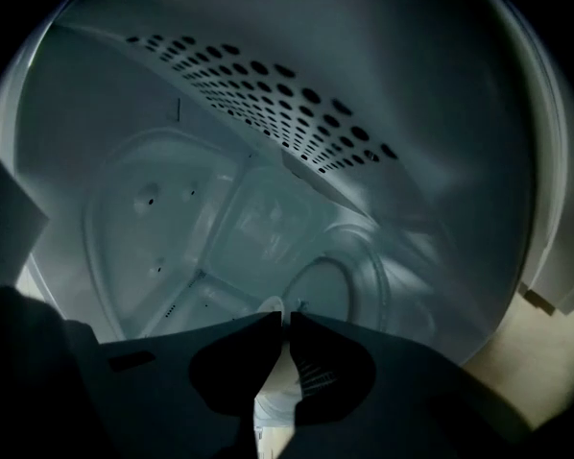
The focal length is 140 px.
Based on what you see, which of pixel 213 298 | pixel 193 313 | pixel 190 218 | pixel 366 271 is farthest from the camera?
pixel 213 298

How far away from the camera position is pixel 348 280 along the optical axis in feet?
0.47

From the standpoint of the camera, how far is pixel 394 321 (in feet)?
0.27

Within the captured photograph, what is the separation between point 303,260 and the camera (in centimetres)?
26.5

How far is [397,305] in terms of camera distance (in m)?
0.09

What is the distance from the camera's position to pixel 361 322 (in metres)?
0.10

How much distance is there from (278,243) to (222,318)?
0.20 m

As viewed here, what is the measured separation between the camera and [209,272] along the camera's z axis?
1.014ft

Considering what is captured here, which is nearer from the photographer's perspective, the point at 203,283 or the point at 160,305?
the point at 160,305

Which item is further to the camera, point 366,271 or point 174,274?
point 174,274

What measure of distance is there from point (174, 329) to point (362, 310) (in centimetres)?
27.8

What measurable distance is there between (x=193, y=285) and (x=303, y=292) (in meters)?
0.23

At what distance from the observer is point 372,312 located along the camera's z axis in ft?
0.32

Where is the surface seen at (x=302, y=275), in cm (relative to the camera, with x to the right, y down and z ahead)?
(2.7, 7.8, 24.0)

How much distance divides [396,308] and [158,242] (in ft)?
0.83

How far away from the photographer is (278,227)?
278 millimetres

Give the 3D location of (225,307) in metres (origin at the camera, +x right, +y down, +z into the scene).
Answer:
(-0.142, 0.176, 0.289)

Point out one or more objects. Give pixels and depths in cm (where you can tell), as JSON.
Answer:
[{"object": "turntable", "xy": [352, 276], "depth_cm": 14.2}, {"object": "perforated panel", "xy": [270, 93]}]
